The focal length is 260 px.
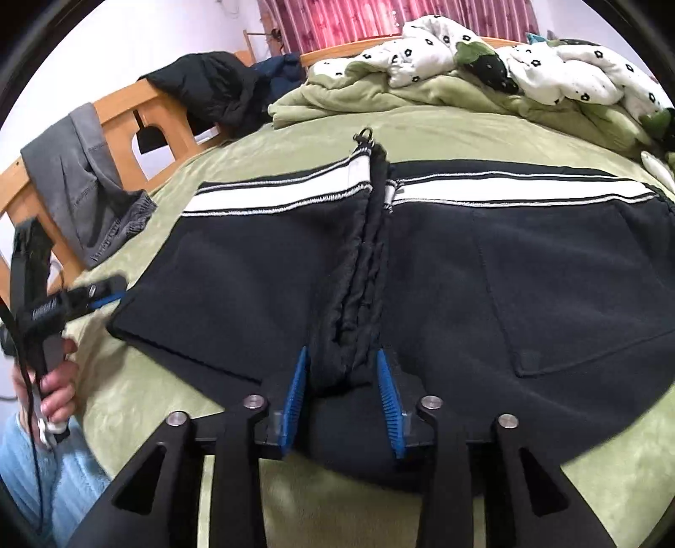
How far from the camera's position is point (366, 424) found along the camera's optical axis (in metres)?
0.10

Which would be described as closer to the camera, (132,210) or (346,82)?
(132,210)

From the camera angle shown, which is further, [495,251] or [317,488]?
[495,251]

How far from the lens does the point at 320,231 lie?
0.22 meters

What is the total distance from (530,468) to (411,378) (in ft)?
0.19

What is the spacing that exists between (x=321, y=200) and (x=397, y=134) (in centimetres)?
29.6

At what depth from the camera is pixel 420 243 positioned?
177 millimetres

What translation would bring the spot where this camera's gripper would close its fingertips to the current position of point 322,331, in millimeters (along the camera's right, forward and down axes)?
(-12, 8, -13)

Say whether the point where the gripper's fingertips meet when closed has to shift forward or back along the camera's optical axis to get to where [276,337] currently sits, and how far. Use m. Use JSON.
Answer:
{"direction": "forward", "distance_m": 0.025}

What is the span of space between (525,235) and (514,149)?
27.4 centimetres

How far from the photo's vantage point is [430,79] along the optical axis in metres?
0.50

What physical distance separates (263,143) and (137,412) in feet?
2.26

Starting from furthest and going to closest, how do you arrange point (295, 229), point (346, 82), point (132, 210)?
1. point (346, 82)
2. point (132, 210)
3. point (295, 229)

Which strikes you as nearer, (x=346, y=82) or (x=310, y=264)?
(x=310, y=264)

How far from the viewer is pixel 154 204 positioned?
505mm

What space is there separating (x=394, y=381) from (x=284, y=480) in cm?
8.1

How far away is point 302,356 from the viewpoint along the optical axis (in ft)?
0.37

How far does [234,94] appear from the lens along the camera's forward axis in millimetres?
672

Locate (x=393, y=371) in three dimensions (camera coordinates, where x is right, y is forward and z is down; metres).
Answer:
(0.020, 0.097, 0.033)

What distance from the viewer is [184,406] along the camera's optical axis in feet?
0.47

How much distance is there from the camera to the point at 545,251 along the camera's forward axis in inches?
5.56

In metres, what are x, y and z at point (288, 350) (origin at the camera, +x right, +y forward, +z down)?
(-0.031, 0.145, 0.036)

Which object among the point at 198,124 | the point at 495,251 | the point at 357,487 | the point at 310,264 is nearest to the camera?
the point at 357,487

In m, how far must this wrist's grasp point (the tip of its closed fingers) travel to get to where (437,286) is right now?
0.07

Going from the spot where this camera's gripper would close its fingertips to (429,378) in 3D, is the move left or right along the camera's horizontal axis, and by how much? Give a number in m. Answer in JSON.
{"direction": "right", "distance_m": 0.039}

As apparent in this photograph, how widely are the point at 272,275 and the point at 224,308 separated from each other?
4.7 cm

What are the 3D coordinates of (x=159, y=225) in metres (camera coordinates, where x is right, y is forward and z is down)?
(-0.362, 0.411, -0.123)
